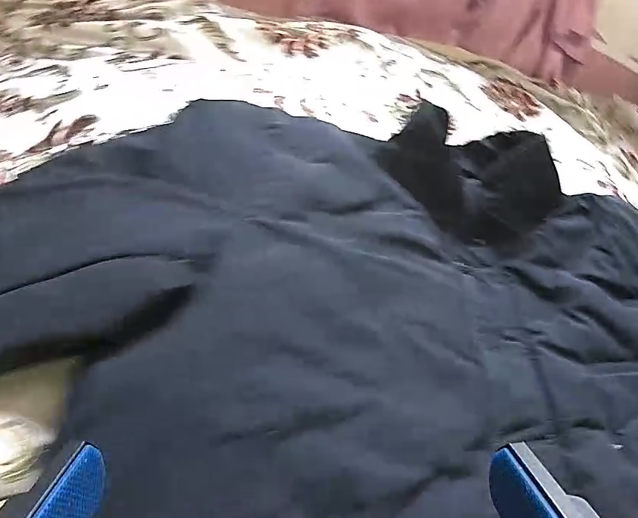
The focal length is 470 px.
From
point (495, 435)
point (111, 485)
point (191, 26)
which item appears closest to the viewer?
point (111, 485)

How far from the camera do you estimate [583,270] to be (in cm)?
39.0

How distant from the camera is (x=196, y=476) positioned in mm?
166

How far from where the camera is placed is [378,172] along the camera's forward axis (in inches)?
15.75

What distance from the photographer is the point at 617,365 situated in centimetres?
32.3

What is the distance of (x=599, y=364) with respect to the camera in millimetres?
325

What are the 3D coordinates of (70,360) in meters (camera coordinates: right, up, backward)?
(-0.112, -0.043, -0.186)

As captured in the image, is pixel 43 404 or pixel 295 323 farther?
pixel 295 323

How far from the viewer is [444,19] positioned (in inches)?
40.38

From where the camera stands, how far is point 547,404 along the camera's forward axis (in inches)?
11.54

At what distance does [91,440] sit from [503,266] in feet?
1.214

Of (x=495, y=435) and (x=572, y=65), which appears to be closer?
(x=495, y=435)

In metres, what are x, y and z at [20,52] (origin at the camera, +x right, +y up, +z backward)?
(-0.548, 0.410, -0.685)

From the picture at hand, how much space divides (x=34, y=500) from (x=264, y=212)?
0.795 feet

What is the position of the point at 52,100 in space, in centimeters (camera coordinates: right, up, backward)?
(-34.8, 22.1, -52.3)

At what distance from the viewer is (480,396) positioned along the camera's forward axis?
28.0cm

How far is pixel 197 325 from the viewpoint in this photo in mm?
214

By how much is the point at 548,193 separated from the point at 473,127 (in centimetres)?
33.8

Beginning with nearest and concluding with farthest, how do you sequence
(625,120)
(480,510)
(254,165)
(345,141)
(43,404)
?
(43,404), (480,510), (254,165), (345,141), (625,120)

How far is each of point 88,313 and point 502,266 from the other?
0.352 m

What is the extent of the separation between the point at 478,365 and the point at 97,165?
0.300 meters

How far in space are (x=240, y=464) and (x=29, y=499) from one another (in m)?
0.116

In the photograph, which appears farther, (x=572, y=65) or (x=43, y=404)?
(x=572, y=65)
